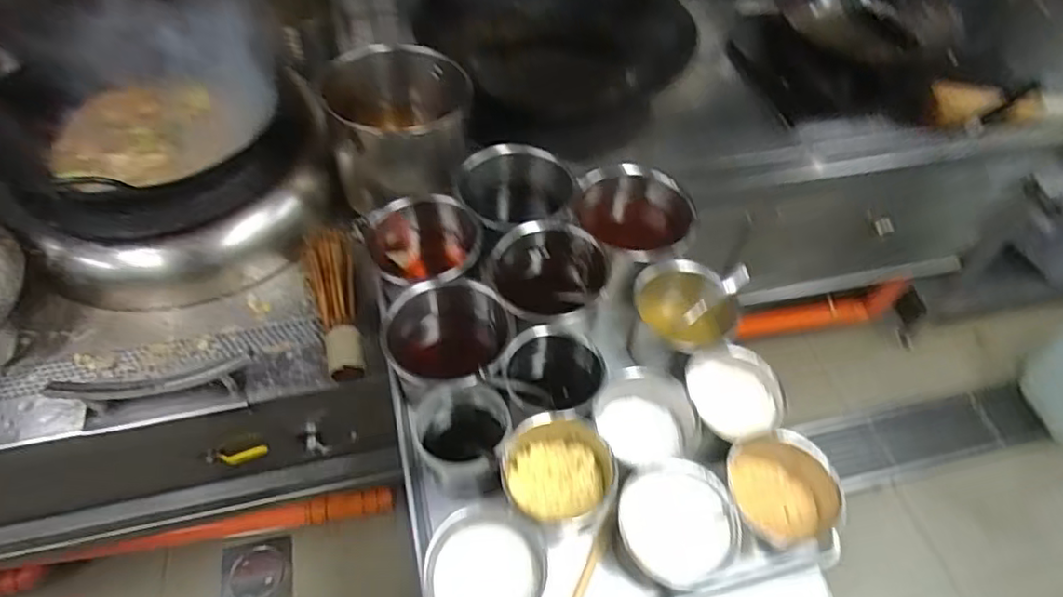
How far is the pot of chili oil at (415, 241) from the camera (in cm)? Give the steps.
Endpoints: (363, 241), (482, 241)
Actual size ≈ 16.8 cm
Size in pixels = 482 - 363 = 119 px
Focal length ≈ 630 px
Depth = focal length × actual size / size in pixels = 630 × 16.8 / 119 = 88.9 cm
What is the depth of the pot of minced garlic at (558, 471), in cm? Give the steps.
Endpoints: (500, 471), (616, 471)
Actual size ≈ 13.2 cm
Size in pixels = 616 - 500 = 116 px
Depth = focal length × actual size / size in pixels = 630 × 13.2 / 116 = 71.7 cm
